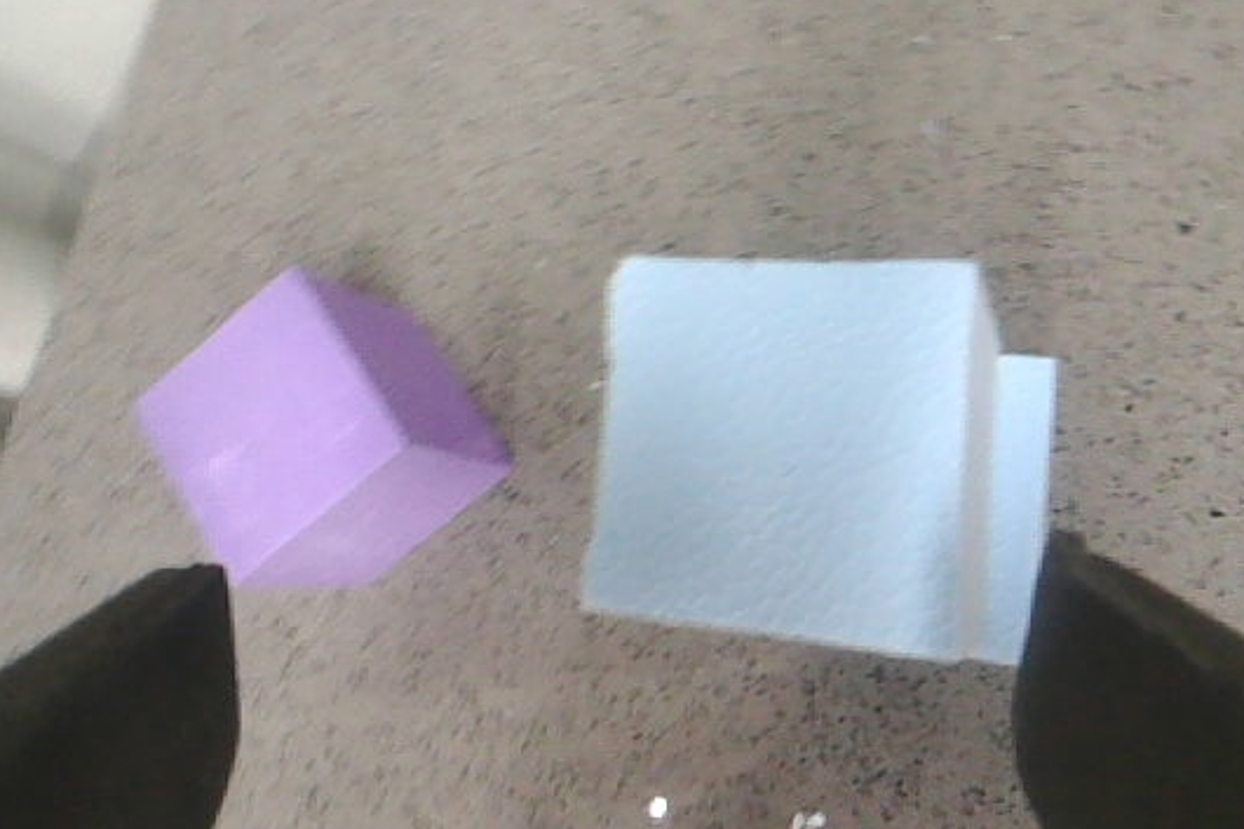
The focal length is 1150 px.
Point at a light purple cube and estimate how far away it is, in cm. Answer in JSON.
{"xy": [318, 433], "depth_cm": 28.0}
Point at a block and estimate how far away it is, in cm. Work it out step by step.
Location: (801, 433)
Opposite edges: (805, 638), (839, 264)
Size in pixels = √((839 − 805)² + (638 − 264)²) = 376 px
Physical size ≈ 5.7 cm
Distance = focal length × physical size ÷ size in pixels = 1150 × 5.7 ÷ 376 = 17.4 cm
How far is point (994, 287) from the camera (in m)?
0.290
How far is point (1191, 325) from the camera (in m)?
0.273
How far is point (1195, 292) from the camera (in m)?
0.274
